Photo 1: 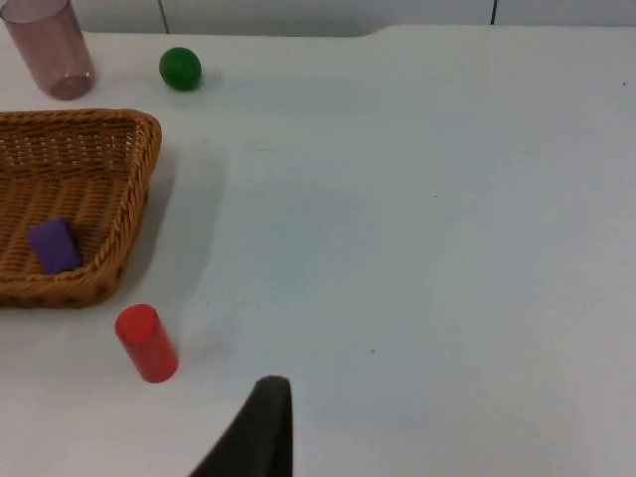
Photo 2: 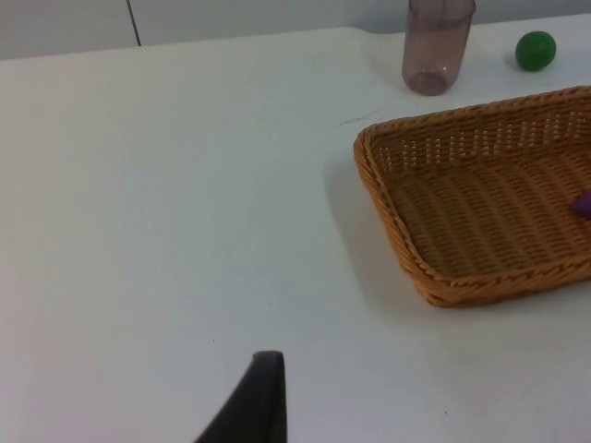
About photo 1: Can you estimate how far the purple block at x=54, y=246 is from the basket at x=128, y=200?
75mm
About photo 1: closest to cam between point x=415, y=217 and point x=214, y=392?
point x=214, y=392
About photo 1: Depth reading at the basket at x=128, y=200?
475mm
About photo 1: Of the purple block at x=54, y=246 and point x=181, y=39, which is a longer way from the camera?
point x=181, y=39
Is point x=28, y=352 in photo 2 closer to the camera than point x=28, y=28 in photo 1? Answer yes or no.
yes
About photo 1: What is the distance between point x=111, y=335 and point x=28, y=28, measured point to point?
338mm
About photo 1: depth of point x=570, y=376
427mm
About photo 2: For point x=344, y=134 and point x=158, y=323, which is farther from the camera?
point x=344, y=134
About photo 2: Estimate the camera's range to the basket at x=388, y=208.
465mm
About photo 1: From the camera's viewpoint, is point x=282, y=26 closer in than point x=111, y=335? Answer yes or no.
no
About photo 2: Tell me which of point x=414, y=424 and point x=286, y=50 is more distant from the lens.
point x=286, y=50
